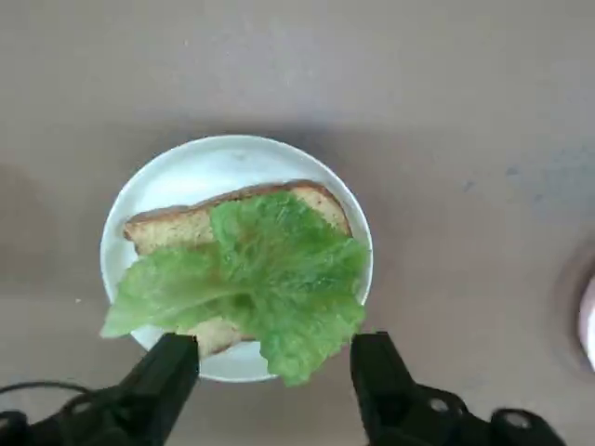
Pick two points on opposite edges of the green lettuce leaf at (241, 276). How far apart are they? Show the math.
True size ≈ 14.4 cm
Opposite edges: (153, 253), (361, 307)
Size in the image = √((361 - 153)² + (307 - 253)²) = 215 px
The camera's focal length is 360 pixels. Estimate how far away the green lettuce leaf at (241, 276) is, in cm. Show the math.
Distance = focal length × true size / size in the image = 360 × 14.4 / 215 = 24.1 cm
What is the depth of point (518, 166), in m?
0.261
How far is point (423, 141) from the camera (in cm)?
25.0
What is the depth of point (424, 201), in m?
0.264
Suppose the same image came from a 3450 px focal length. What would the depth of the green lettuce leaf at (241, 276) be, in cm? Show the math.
Distance = focal length × true size / size in the image = 3450 × 14.4 / 215 = 231.1 cm
